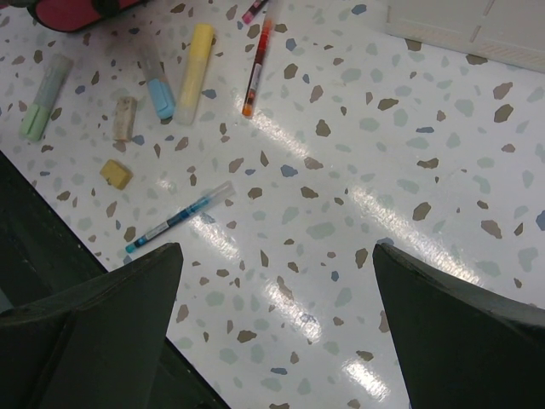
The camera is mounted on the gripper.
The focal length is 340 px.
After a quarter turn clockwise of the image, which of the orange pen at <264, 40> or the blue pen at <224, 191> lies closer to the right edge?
The orange pen
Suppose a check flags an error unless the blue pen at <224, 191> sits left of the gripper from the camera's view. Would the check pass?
Yes
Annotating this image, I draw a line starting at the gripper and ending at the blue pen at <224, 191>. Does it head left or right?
Left
